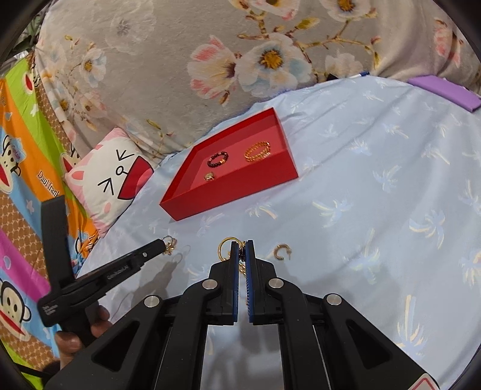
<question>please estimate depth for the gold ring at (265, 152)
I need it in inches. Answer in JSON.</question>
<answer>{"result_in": 13.8}</answer>
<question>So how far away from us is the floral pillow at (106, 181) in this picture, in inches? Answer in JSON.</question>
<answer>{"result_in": 21.9}</answer>
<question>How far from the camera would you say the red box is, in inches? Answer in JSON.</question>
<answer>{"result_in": 11.1}</answer>
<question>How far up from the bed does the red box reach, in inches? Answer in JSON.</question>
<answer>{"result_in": 1.9}</answer>
